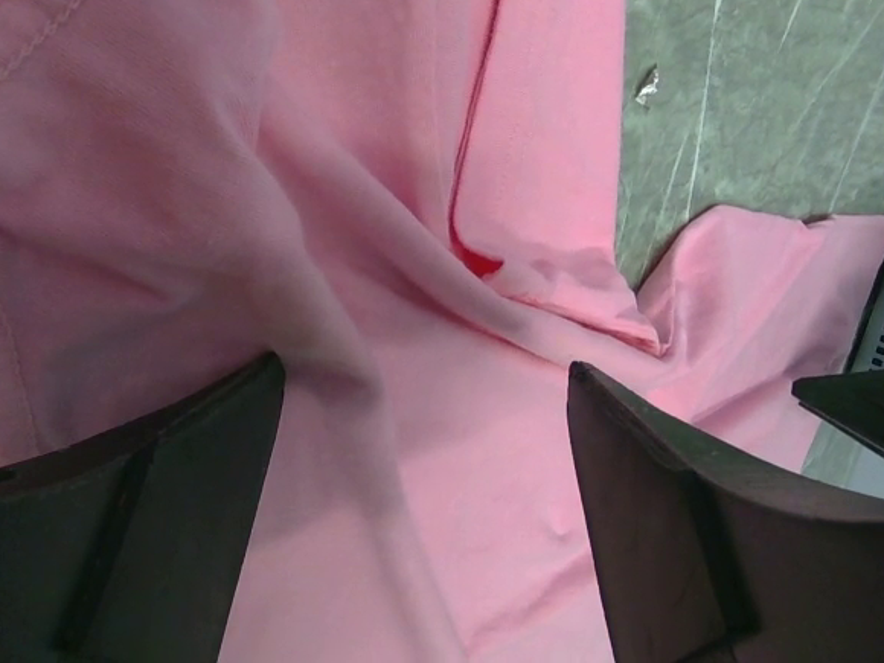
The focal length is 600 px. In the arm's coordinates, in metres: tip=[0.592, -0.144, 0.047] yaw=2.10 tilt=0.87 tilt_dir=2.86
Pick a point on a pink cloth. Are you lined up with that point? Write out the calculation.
Pink cloth: pixel (329, 148)
Going straight down, the gripper lands at: (370, 344)
Offset right in the picture ≈ -0.012 m
Offset up in the picture ≈ 0.053 m
Picture right, in the arm's axes = (cos(yaw), sin(yaw)) = (cos(2.10), sin(2.10)) = (-0.505, 0.863)
Picture up, in the arm's axes = (-sin(yaw), cos(yaw)) = (-0.863, -0.505)
Move = offset right × picture right + offset up × picture up = -0.012 × (-0.505, 0.863) + 0.053 × (-0.863, -0.505) = (-0.040, -0.037) m
Goal = tip + move = (0.592, -0.144) + (-0.040, -0.037) = (0.552, -0.181) m
Length of the move = √((-0.040)² + (-0.037)²) = 0.054 m
Lined up (within 0.02 m)? 0.054 ≥ 0.02, so no
